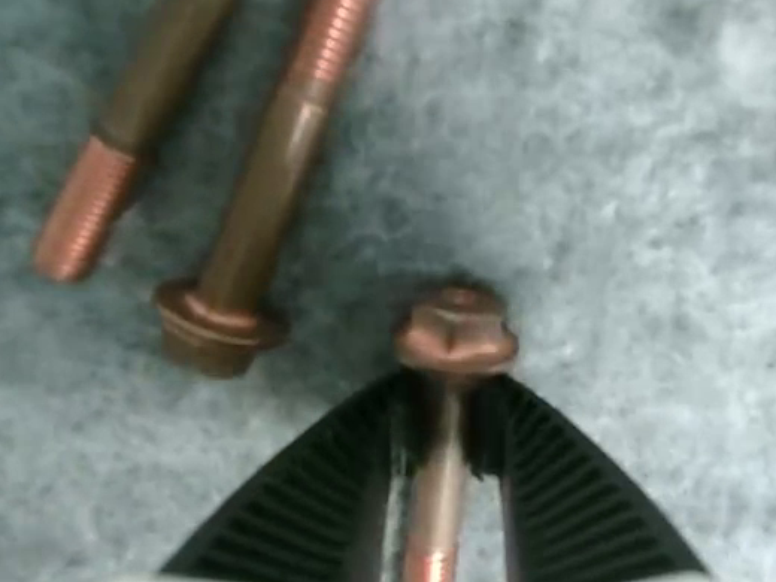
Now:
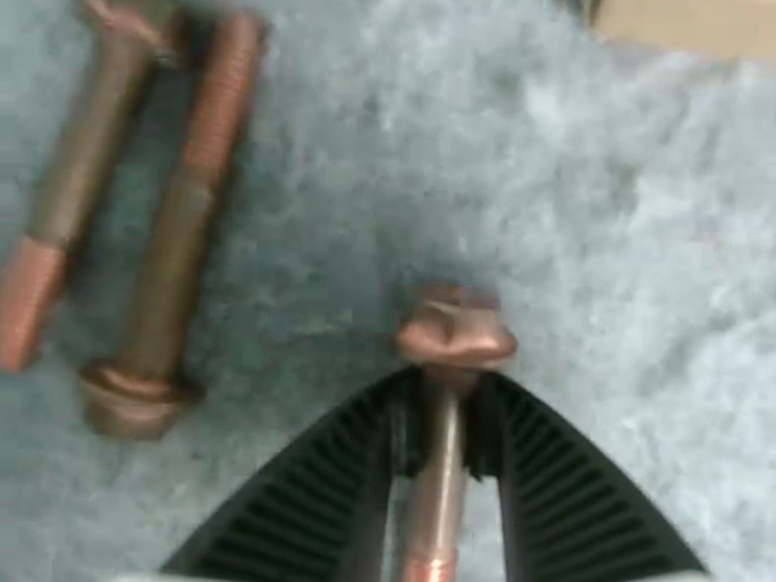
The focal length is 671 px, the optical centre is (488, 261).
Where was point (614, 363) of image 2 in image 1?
[744, 335]
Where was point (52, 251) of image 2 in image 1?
[125, 157]
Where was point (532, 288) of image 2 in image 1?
[669, 246]
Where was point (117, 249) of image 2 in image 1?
[200, 159]
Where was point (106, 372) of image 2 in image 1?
[187, 301]
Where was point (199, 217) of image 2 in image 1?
[310, 134]
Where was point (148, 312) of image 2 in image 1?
[243, 238]
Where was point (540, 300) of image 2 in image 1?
[676, 260]
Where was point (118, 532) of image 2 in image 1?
[183, 460]
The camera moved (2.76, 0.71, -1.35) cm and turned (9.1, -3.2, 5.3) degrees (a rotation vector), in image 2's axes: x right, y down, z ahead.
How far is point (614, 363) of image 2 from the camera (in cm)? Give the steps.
Match in image 1: (744, 335)
Lens distortion: small
With the camera's turn undone = (744, 335) rotated by (-9.1, 3.2, -5.3) degrees = (807, 421)
Shift in x = 807 - 614 = 193 px
Pixels from centre = 807 - 488 = 319 px
Depth = (focal length * move right - pixels from centre * move ahead) / shift = (671 * 2.76 - 319 * (-1.35)) / 193 = (1851.96 - (-430.65)) / 193 = 2282.61 / 193 = 11.8 cm
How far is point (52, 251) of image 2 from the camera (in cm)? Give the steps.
Match in image 1: (125, 157)
Lens distortion: small
With the camera's turn undone = (125, 157) rotated by (-9.1, 3.2, -5.3) degrees = (172, 297)
Shift in x = 172 - 52 = 120 px
Pixels from centre = 172 - 488 = -316 px
Depth = (focal length * move right - pixels from centre * move ahead) / shift = (671 * 2.76 - (-316) * (-1.35)) / 120 = (1851.96 - 426.6) / 120 = 1425.36 / 120 = 11.9 cm
